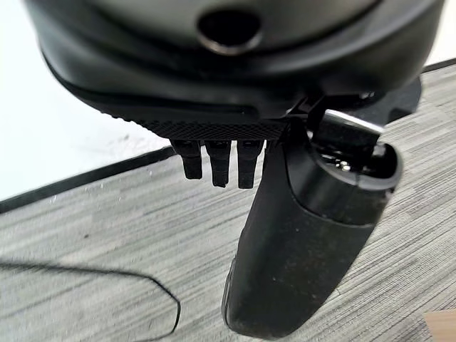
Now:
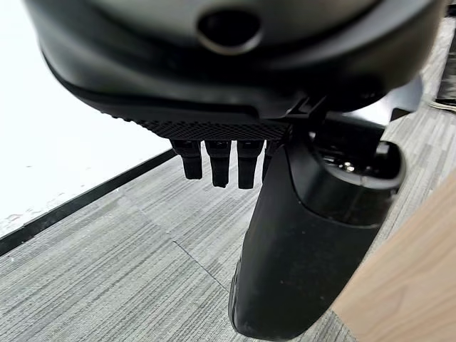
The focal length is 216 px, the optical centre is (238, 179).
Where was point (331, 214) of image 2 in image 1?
on the gripper
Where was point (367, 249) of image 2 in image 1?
on the gripper
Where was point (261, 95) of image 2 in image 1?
on the gripper
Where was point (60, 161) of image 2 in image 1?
hidden
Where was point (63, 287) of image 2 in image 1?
[186, 210]
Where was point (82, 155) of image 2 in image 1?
hidden
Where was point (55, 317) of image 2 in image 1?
[178, 230]
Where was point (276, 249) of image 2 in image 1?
on the gripper
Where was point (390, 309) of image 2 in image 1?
out of view
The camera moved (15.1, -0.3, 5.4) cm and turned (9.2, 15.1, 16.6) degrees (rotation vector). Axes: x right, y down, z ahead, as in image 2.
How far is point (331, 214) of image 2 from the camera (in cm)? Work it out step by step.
Same point in image 1: it moves with the camera, so can't triangulate
Estimated depth: about 5.4 cm
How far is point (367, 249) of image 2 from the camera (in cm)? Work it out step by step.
Same point in image 1: it moves with the camera, so can't triangulate
Estimated depth: about 5.9 cm
